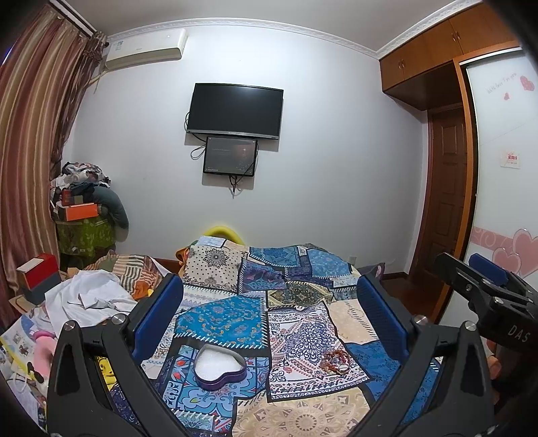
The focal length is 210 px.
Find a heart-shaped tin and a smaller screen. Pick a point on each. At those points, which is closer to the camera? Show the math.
Heart-shaped tin: pixel (220, 368), depth ≈ 29.9 cm
Smaller screen: pixel (230, 156), depth ≈ 150.1 cm
Depths: 29.9 < 150.1
Closer to the camera: heart-shaped tin
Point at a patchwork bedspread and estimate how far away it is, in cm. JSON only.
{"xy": [296, 322], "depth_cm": 47.8}
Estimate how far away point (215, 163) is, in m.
1.49
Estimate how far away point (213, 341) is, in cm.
38.8
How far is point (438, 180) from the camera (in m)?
1.61
